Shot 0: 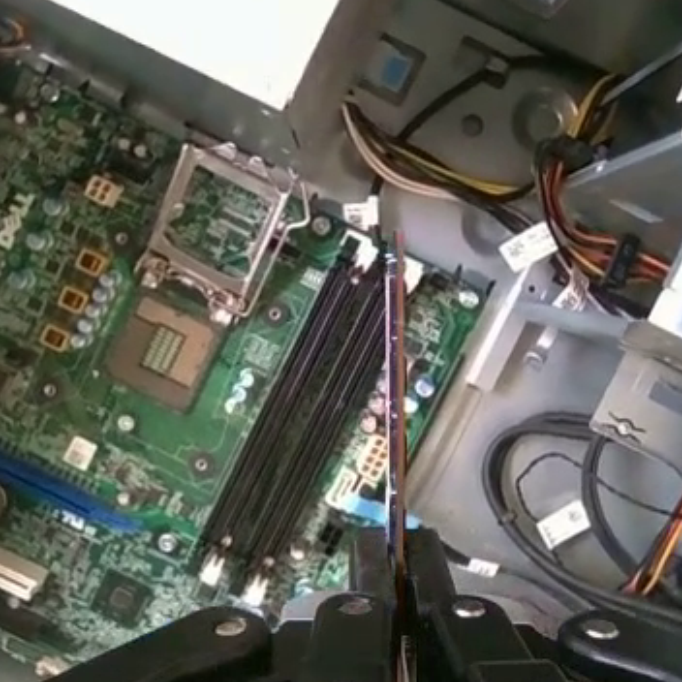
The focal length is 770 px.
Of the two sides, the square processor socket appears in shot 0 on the left.
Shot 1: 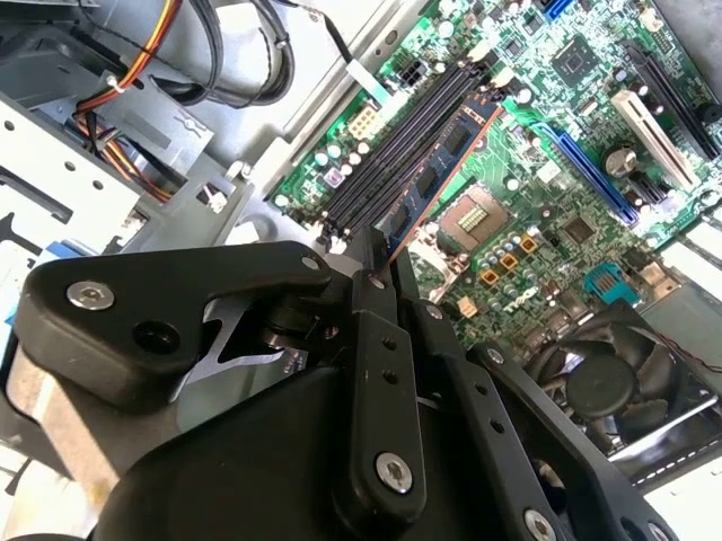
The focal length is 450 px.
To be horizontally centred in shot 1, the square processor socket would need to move left.
